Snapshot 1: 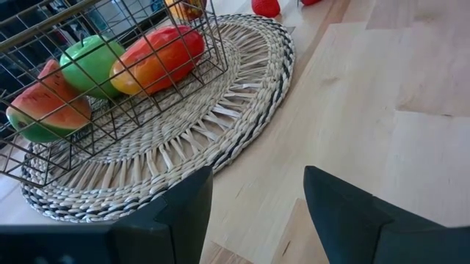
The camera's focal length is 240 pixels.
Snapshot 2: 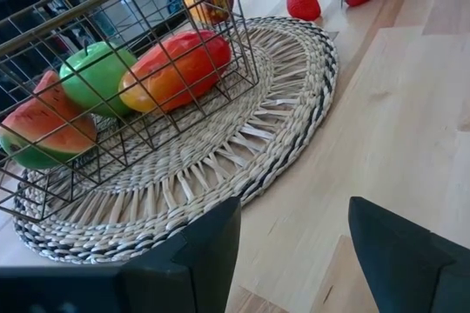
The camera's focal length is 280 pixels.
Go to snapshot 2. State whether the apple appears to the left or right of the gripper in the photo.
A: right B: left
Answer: B
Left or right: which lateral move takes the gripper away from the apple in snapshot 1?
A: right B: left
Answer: A
